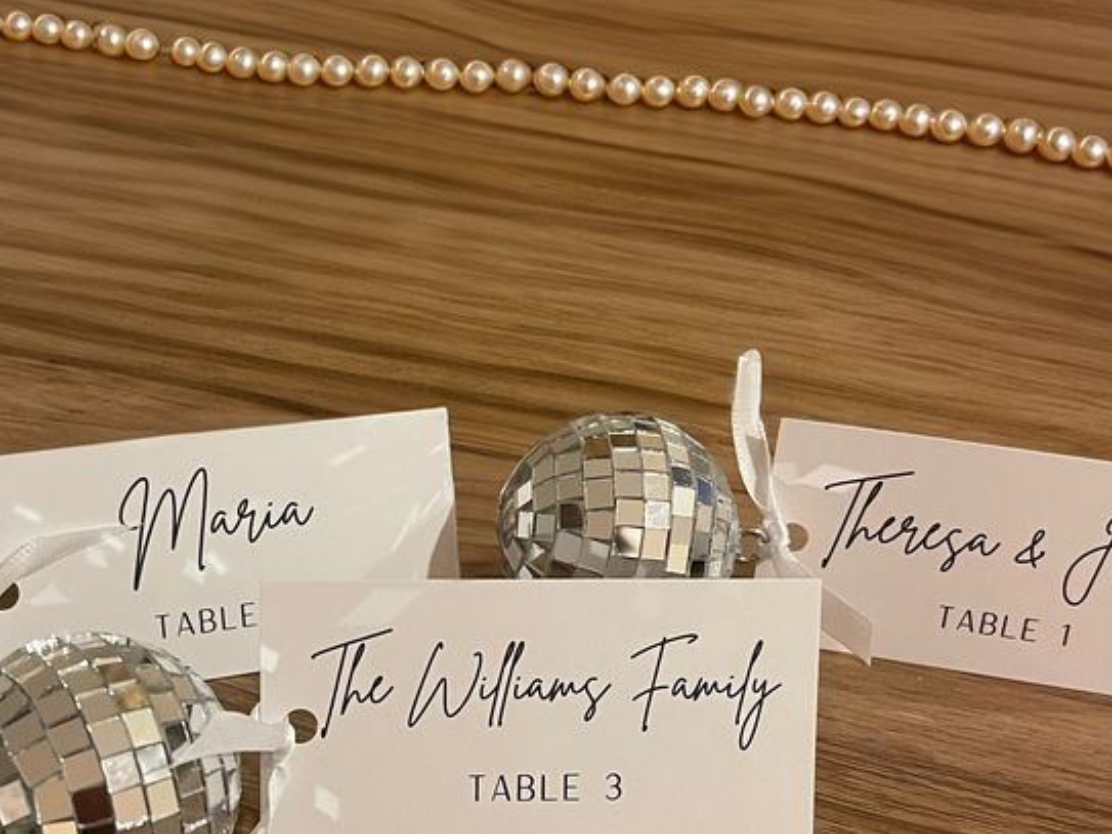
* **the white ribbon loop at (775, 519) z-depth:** 43.5 centimeters
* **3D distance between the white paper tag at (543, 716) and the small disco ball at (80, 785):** 8.0 centimeters
